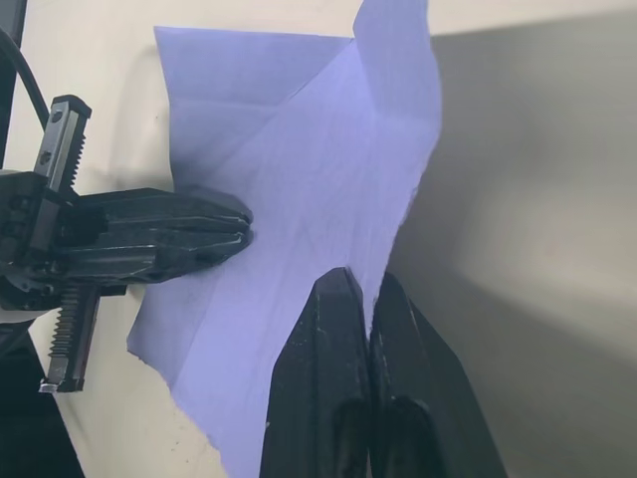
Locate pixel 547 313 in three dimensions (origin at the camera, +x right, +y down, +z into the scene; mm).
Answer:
(47, 16, 79)

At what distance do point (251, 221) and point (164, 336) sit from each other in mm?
69

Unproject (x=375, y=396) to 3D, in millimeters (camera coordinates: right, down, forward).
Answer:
(9, 25, 62)

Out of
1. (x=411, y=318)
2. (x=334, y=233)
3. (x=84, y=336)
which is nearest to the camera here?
(x=411, y=318)

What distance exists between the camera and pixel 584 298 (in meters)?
0.075

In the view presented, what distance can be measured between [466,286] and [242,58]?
116mm

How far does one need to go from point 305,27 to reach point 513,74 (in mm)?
77

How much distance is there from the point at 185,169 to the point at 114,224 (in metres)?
0.040

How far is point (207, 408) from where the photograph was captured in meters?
0.137

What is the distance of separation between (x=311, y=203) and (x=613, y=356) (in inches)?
3.17

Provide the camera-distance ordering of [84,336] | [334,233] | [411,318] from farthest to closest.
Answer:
[84,336]
[334,233]
[411,318]

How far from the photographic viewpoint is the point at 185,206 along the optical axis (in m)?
0.139

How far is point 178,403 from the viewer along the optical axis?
0.492 feet

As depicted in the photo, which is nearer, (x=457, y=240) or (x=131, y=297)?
(x=457, y=240)

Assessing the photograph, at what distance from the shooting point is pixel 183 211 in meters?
0.138

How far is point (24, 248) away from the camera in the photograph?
13.9cm

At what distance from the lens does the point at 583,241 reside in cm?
7.7

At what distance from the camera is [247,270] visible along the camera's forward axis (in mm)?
136

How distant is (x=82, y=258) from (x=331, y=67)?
0.114 metres

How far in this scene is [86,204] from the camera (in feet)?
0.503

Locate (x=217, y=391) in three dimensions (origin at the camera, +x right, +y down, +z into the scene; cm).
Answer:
(-3.5, 5.4, 13.5)

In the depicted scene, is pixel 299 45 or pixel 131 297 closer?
pixel 299 45
